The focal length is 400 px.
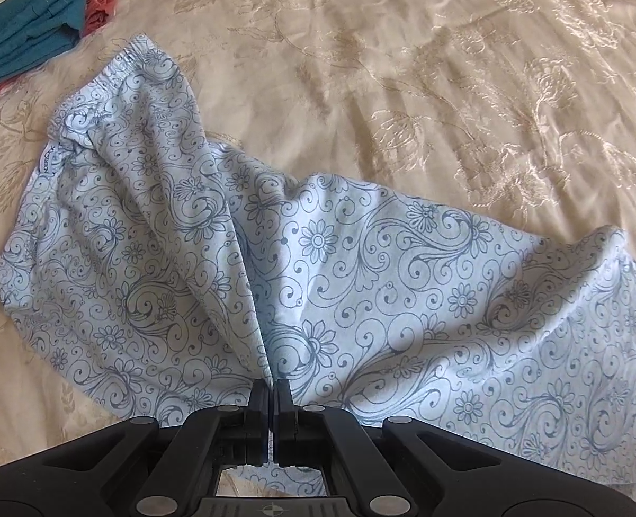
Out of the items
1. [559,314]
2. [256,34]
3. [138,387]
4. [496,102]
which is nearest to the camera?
[559,314]

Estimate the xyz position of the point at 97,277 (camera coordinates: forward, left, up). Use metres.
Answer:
(0.235, 0.146, -0.010)

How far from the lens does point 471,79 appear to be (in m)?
0.277

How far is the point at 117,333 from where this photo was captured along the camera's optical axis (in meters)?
0.219

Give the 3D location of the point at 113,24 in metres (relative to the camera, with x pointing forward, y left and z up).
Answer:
(0.342, 0.217, 0.272)

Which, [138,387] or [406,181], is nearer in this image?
[138,387]

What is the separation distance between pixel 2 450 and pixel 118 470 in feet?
0.784

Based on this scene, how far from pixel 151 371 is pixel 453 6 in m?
0.404

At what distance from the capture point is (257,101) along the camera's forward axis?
0.277 meters

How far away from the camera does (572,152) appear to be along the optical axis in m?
0.251

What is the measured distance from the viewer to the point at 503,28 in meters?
0.298

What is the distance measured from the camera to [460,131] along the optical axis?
0.258m

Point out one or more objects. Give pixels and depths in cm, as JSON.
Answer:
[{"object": "cream bedspread", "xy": [438, 51], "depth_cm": 29.0}, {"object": "folded teal garment", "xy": [8, 36], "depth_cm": 29.2}]

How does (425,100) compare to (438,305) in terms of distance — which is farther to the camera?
(425,100)

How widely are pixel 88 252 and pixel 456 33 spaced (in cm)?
35.0

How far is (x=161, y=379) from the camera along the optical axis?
0.673ft

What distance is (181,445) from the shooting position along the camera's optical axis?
0.074 m

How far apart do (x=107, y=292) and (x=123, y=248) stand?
0.031 metres
